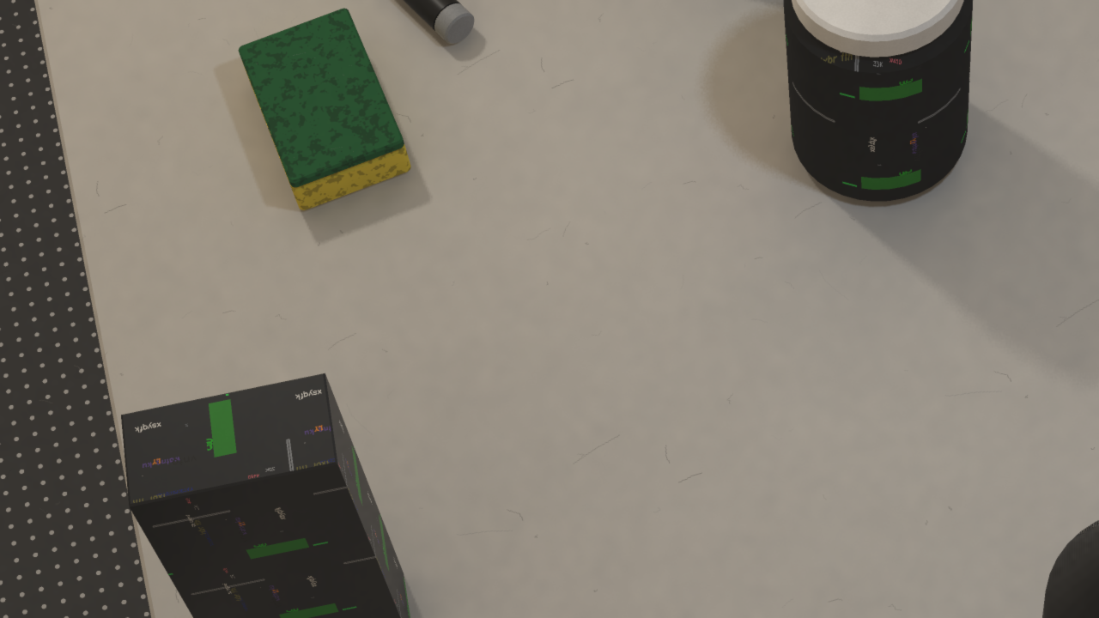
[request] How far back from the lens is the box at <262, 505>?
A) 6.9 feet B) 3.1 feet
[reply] B) 3.1 feet
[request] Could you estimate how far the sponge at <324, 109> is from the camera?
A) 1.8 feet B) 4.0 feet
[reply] B) 4.0 feet
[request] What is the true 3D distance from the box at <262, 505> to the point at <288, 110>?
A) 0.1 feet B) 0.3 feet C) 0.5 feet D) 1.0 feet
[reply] D) 1.0 feet
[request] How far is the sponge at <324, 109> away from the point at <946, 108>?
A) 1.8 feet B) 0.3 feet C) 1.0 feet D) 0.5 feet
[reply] C) 1.0 feet
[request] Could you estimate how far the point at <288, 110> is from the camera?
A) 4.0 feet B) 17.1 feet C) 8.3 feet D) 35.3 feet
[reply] A) 4.0 feet
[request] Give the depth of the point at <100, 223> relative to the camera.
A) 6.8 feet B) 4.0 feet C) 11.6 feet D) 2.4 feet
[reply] B) 4.0 feet
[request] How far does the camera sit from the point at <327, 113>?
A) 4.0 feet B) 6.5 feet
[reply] A) 4.0 feet
